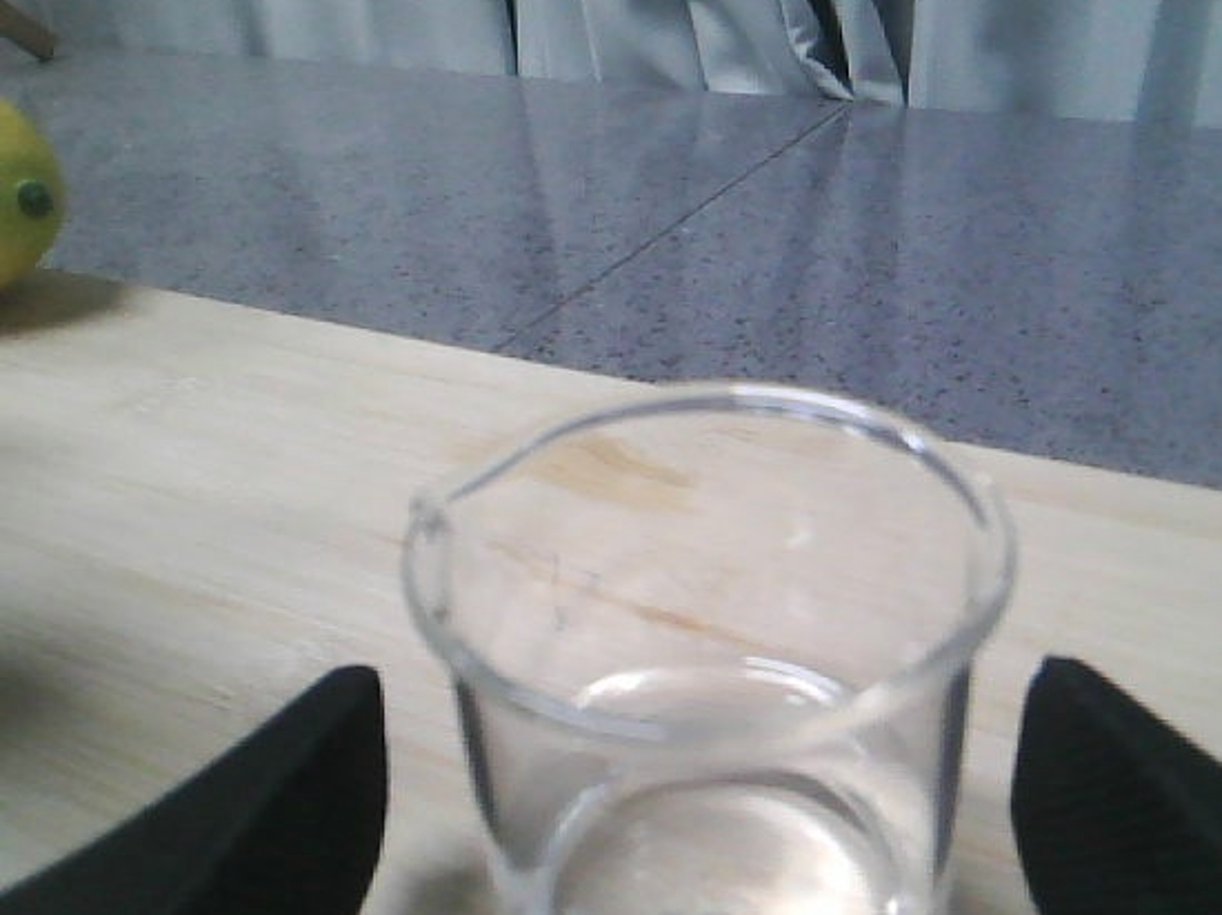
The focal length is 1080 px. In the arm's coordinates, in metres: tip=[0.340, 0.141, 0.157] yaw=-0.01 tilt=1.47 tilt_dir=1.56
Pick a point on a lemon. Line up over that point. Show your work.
Lemon: at (32, 187)
Going straight down, the gripper lands at: (731, 806)
Gap right in the image ≈ -0.165 m
Gap up in the image ≈ 0.183 m
Image right, in the arm's axes = (cos(yaw), sin(yaw)) = (cos(-0.01), sin(-0.01)) = (1.000, -0.010)
Image up, in the arm's axes = (-sin(yaw), cos(yaw)) = (0.010, 1.000)
Move = gap right × image right + gap up × image up = -0.165 × (1.000, -0.010) + 0.183 × (0.010, 1.000) = (-0.163, 0.185) m
New position = tip + move = (0.340, 0.141) + (-0.163, 0.185) = (0.177, 0.326) m
Distance to move = √((-0.163)² + 0.185²) = 0.247 m
Lined up before moving (within 0.02 m)? 0.247 ≥ 0.02, so no
